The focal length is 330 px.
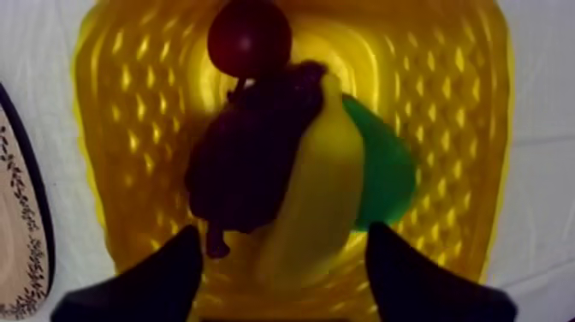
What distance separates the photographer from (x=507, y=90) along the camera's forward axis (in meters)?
0.123

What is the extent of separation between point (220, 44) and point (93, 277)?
0.233 meters

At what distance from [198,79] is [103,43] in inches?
3.72

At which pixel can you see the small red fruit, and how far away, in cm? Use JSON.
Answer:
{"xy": [251, 38], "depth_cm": 16.0}

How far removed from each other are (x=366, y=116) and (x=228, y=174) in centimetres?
8.8

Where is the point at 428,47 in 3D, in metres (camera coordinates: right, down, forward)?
(0.074, -0.065, 0.168)

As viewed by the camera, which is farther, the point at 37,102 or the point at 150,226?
the point at 37,102

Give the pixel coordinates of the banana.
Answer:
(321, 198)

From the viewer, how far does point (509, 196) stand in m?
0.257

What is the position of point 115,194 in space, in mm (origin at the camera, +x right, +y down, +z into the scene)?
(-78, 14, 127)

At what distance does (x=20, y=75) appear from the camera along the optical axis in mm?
190

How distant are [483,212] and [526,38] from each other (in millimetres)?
178

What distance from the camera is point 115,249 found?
124mm

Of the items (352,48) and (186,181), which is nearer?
(186,181)

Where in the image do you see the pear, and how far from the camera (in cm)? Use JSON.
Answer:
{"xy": [386, 171], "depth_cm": 18.6}

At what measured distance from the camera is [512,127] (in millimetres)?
238

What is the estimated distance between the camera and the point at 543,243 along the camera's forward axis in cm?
28.0

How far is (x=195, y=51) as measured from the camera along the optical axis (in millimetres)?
189

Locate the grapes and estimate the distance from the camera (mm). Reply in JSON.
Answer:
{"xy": [248, 163], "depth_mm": 171}

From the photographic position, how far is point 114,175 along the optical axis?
12.7 centimetres
